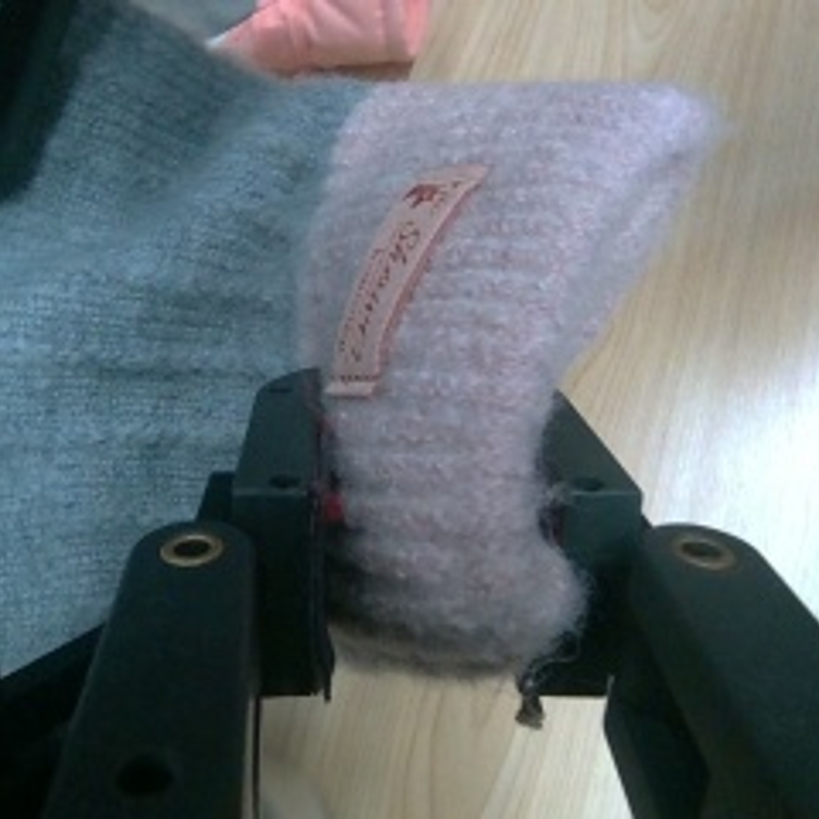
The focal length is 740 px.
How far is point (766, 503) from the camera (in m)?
0.231
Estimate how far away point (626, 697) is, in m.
0.074
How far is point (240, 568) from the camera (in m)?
0.067
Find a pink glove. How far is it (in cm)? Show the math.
Pixel: (302, 35)
Endpoints: (223, 37), (421, 37)
Span in pixels = 421 − 223 = 198 px
Physical span ≈ 8.1 cm
Distance from the camera = focal length × physical span / span in pixels = 740 × 8.1 / 198 = 30.3 cm
